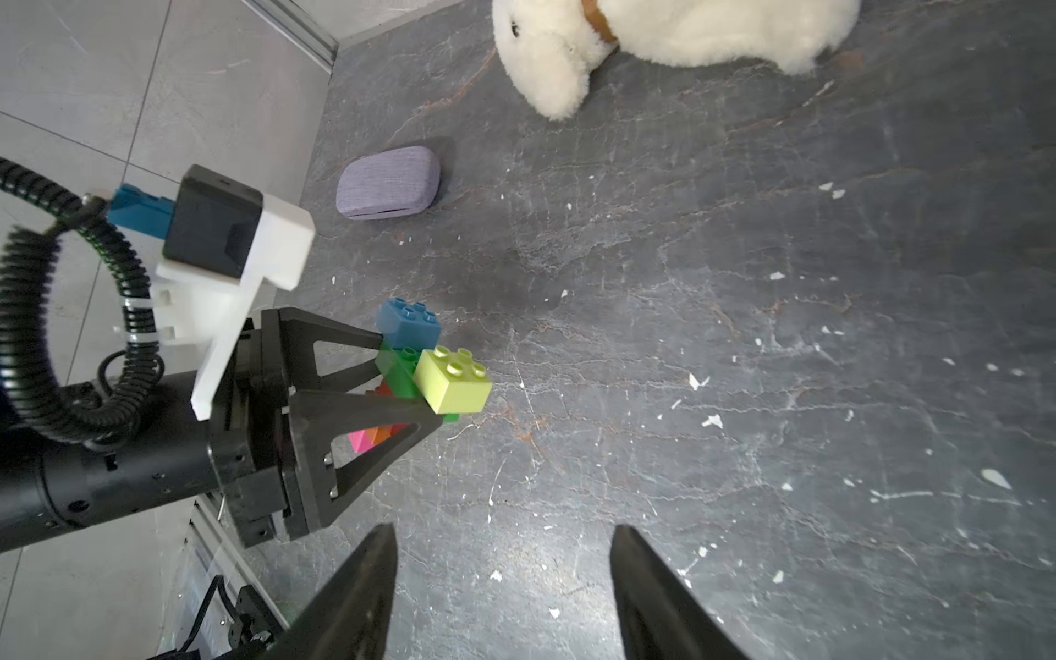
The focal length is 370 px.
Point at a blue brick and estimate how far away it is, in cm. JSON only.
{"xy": [408, 326], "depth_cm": 23.5}
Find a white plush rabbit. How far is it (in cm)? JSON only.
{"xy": [555, 37], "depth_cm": 26.2}
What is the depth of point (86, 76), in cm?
44.3
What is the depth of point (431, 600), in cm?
32.4
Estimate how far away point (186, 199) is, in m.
0.131
